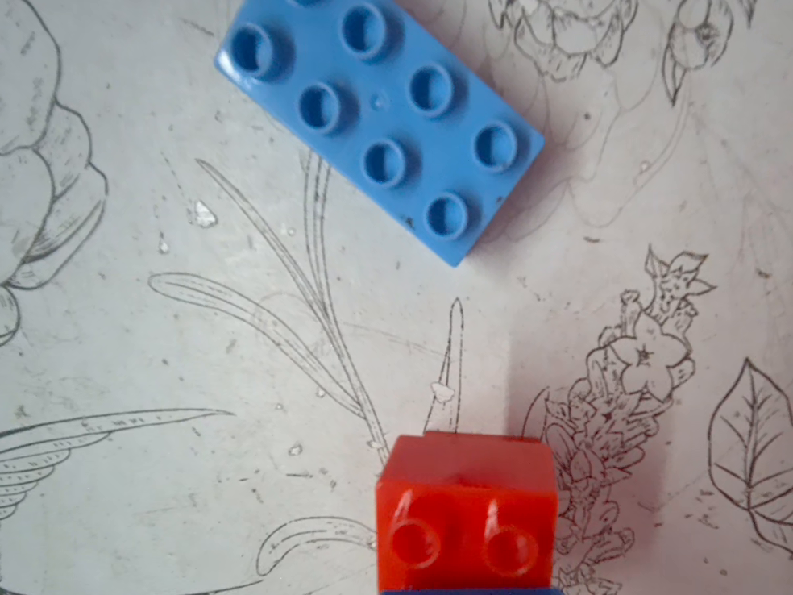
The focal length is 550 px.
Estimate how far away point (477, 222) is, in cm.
11.7
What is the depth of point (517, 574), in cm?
9.2
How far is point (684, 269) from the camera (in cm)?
13.5
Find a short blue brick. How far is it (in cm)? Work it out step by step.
Position in the image: (332, 57)
Opposite edges: (319, 153), (424, 30)
Apparent span = √((424 − 319)² + (153 − 30)²) = 162 px
Actual span ≈ 3.1 cm
Distance from the camera = focal length × actual span / apparent span = 550 × 3.1 / 162 = 10.5 cm
